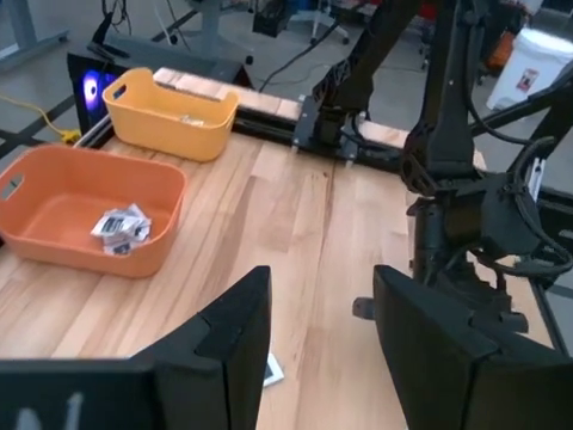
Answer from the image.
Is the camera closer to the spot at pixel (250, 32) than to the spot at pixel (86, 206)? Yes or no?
no
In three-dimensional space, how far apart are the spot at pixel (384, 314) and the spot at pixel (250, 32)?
3761 millimetres
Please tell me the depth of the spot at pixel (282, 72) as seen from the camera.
3024 millimetres
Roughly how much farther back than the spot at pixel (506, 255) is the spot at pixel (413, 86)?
2959 millimetres
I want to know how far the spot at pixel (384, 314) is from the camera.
94 millimetres
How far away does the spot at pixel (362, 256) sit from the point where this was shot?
568 millimetres
